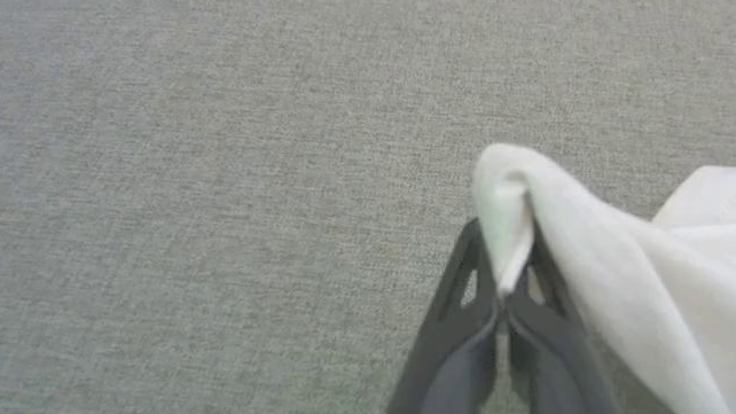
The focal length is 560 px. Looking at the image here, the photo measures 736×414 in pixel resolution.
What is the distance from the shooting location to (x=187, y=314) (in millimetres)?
154

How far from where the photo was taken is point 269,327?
148mm

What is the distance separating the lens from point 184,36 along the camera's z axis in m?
0.234

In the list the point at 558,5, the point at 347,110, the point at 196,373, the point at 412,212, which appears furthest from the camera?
the point at 558,5

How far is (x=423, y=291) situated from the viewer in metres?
0.148

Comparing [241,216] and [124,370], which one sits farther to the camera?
[241,216]

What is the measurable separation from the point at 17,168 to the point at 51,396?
0.083 metres

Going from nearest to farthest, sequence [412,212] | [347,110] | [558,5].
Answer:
[412,212], [347,110], [558,5]

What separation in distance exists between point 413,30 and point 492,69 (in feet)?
0.128

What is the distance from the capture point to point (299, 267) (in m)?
0.158

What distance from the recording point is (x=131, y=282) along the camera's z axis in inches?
6.36

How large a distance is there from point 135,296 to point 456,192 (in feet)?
0.295

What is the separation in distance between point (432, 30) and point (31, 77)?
148mm

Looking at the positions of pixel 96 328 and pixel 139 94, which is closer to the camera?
pixel 96 328

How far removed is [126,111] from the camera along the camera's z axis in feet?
0.676

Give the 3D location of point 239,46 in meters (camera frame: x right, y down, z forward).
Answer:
(-0.048, -0.061, 0.225)

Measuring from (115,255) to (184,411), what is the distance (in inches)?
2.07

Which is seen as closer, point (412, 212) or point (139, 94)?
point (412, 212)

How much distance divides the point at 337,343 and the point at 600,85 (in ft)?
0.412

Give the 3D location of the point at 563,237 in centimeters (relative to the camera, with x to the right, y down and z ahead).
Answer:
(3.5, 0.6, 9.9)

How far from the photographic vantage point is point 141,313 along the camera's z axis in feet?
0.510

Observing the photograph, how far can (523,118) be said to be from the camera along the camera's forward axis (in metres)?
0.182

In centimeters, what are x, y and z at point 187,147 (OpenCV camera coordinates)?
(-5.6, -1.9, 19.1)
